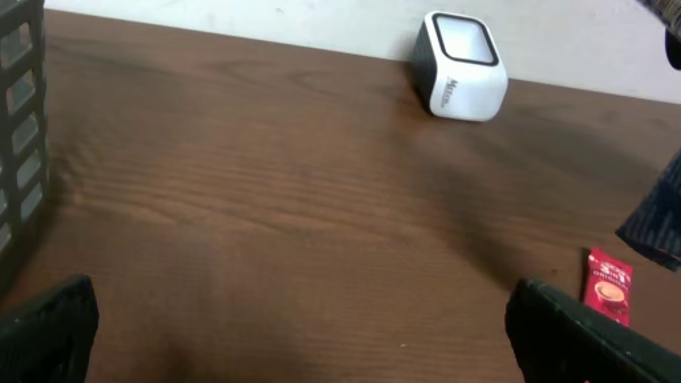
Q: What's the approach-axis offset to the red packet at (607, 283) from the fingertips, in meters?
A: 0.178 meters ahead.
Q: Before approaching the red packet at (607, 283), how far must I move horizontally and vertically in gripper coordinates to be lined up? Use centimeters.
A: Move the gripper 23.7 centimeters right and 16.6 centimeters down.
